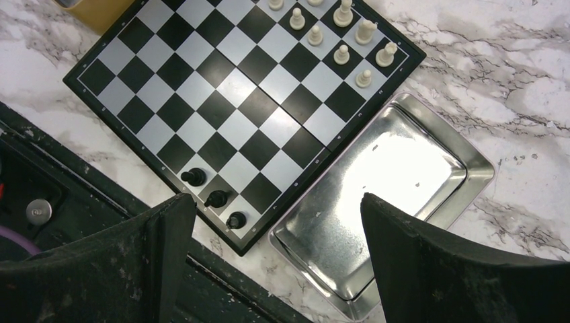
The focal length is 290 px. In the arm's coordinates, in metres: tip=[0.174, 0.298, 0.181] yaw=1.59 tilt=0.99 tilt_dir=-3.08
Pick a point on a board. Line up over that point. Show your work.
Board: pixel (228, 100)
Where the gripper would land: (293, 198)
Gap right in the picture: about -0.066 m
Gap up in the picture: about 0.103 m
Picture right, in the arm's axes = (cos(yaw), sin(yaw)) = (cos(1.59), sin(1.59)) = (-0.019, 1.000)
Picture up, in the arm's axes = (-sin(yaw), cos(yaw)) = (-1.000, -0.019)
Move = gap right * picture right + gap up * picture up = -0.066 * (-0.019, 1.000) + 0.103 * (-1.000, -0.019) = (-0.102, -0.068) m
Target = tip + move = (0.174, 0.298) + (-0.102, -0.068) = (0.072, 0.230) m
Distance to move = sqrt((-0.102)^2 + (-0.068)^2) = 0.123 m
Lined up to begin with (within 0.02 m)? 0.123 >= 0.02, so no
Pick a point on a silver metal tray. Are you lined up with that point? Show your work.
Silver metal tray: pixel (410, 161)
Where the gripper would land: (293, 198)
Gap right in the picture: about 0.123 m
Gap up in the picture: about 0.038 m
Picture right, in the arm's axes = (cos(yaw), sin(yaw)) = (cos(1.59), sin(1.59)) = (-0.019, 1.000)
Picture up, in the arm's axes = (-sin(yaw), cos(yaw)) = (-1.000, -0.019)
Move = gap right * picture right + gap up * picture up = 0.123 * (-0.019, 1.000) + 0.038 * (-1.000, -0.019) = (-0.040, 0.122) m
Target = tip + move = (0.174, 0.298) + (-0.040, 0.122) = (0.134, 0.420) m
Distance to move = sqrt((-0.040)^2 + 0.122^2) = 0.128 m
Lined up (within 0.02 m)? 0.128 >= 0.02, so no
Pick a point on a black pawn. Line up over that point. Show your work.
Black pawn: pixel (193, 176)
Where the gripper would land: (293, 198)
Gap right in the picture: about -0.097 m
Gap up in the picture: about 0.023 m
Picture right, in the arm's axes = (cos(yaw), sin(yaw)) = (cos(1.59), sin(1.59)) = (-0.019, 1.000)
Picture up, in the arm's axes = (-sin(yaw), cos(yaw)) = (-1.000, -0.019)
Move = gap right * picture right + gap up * picture up = -0.097 * (-0.019, 1.000) + 0.023 * (-1.000, -0.019) = (-0.021, -0.097) m
Target = tip + move = (0.174, 0.298) + (-0.021, -0.097) = (0.153, 0.201) m
Distance to move = sqrt((-0.021)^2 + (-0.097)^2) = 0.099 m
Lined up to begin with (within 0.02 m)? 0.099 >= 0.02, so no
